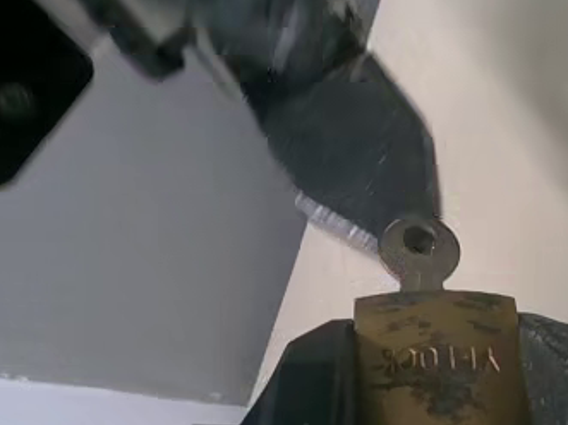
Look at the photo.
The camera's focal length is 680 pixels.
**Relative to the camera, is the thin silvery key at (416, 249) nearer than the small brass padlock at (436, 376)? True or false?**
False

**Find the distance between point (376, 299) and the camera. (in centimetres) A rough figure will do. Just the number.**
10

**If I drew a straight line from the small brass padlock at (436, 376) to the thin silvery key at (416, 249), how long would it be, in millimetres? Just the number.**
30

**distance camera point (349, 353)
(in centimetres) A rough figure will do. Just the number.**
9

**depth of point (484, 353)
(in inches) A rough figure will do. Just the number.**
3

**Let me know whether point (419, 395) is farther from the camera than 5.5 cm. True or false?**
True

